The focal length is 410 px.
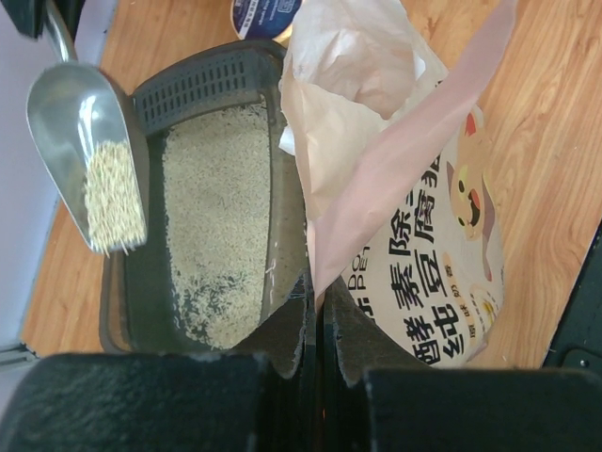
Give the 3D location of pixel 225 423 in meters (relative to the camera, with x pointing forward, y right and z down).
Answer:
(0.031, -0.006, 0.015)

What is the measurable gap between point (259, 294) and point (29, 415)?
0.451m

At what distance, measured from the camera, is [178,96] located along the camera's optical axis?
18.46 inches

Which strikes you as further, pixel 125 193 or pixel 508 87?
pixel 508 87

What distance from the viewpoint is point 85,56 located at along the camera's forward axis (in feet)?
2.189

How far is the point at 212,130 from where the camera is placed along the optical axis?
527 mm

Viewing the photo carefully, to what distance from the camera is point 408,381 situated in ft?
0.108

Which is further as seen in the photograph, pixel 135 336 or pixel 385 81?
pixel 135 336

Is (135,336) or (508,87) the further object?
(135,336)

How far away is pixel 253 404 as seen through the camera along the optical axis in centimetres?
3.2

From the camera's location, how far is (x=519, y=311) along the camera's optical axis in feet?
1.157

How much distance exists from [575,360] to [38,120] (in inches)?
18.16

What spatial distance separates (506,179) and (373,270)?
0.846 feet

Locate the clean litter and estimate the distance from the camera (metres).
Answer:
(218, 208), 0.513 metres

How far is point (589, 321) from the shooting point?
0.325 metres

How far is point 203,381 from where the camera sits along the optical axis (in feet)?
0.109

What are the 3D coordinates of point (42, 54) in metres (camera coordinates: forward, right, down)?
(0.624, -0.383, -0.255)

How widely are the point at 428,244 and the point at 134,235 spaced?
0.730 ft
